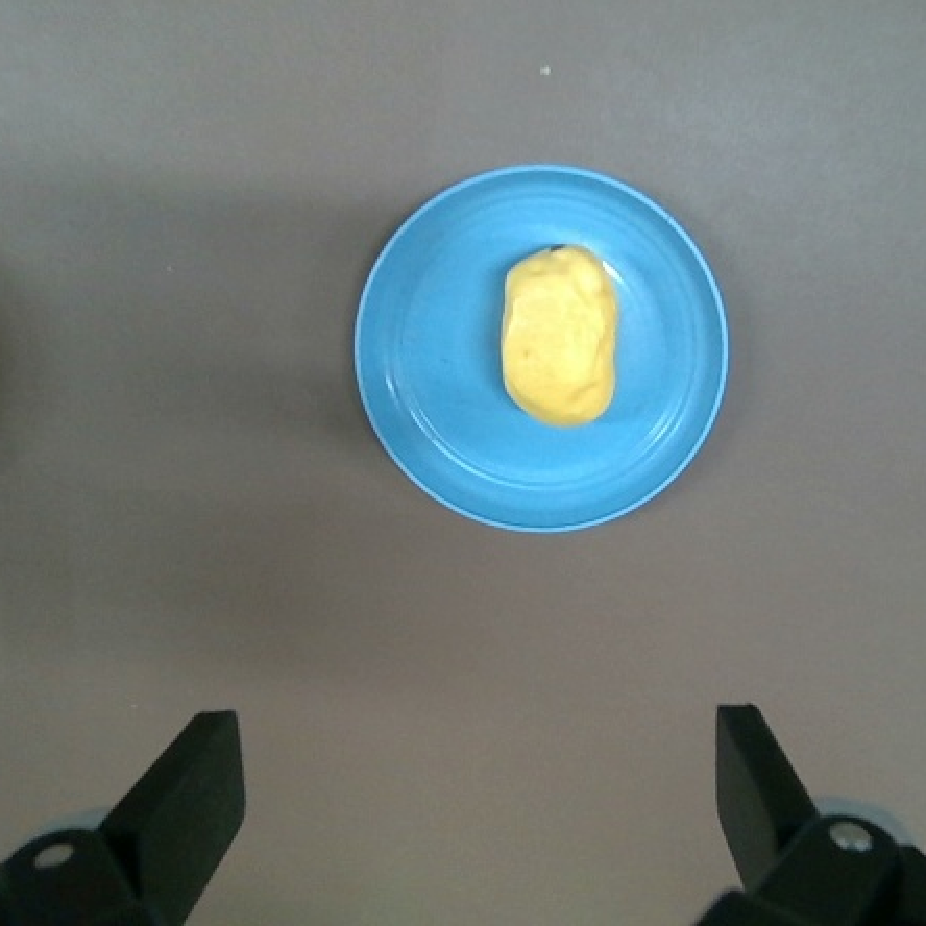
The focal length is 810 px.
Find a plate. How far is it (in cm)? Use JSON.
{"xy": [424, 374], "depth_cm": 44.6}
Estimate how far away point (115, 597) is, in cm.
50.4
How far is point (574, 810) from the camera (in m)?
0.529
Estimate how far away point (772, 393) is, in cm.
44.7
